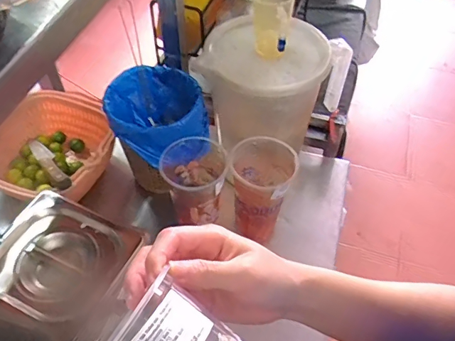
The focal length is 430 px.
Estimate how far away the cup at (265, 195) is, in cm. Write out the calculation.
Edge pixels: (275, 138), (237, 232)
Physical size: about 15.3 cm
Size in the image = sqrt((275 - 237)^2 + (232 - 138)^2) = 101 px
Depth = focal length * physical size / size in the image = 430 * 15.3 / 101 = 65.1 cm
